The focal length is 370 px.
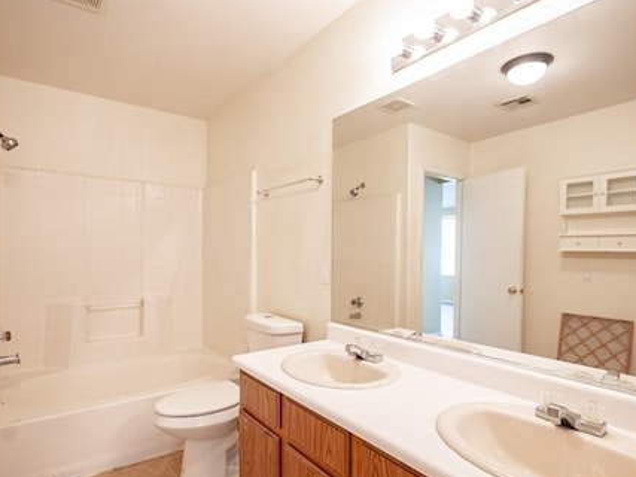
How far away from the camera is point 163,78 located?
8.51ft

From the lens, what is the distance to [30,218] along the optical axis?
8.75ft

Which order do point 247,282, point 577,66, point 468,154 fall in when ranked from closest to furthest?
1. point 577,66
2. point 468,154
3. point 247,282

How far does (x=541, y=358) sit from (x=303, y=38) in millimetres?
1959

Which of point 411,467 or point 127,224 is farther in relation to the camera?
point 127,224

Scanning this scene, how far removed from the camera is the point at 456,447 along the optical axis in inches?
31.2

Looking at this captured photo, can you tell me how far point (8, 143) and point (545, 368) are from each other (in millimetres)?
2931

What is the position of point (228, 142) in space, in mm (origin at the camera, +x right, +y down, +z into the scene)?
(-728, -770, 3011)

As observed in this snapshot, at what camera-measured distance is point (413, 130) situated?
1.55 meters

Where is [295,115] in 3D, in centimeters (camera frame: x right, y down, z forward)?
(-13, -73, 223)

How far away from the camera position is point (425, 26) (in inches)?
59.0

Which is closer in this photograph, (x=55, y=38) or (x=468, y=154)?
(x=468, y=154)

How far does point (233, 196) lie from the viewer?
2909 millimetres

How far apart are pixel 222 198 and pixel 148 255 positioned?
82cm

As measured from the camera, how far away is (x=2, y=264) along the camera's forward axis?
2554 mm

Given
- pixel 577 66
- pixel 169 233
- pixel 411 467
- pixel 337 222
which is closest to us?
pixel 411 467

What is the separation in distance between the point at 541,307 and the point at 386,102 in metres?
1.03

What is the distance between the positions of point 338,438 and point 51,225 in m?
2.76

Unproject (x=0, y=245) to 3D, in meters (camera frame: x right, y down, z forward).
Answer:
(-2.21, 0.06, 2.55)

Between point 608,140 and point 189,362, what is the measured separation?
309cm

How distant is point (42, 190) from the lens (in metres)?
2.71

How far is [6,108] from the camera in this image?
2585 millimetres

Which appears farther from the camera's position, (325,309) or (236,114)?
(236,114)
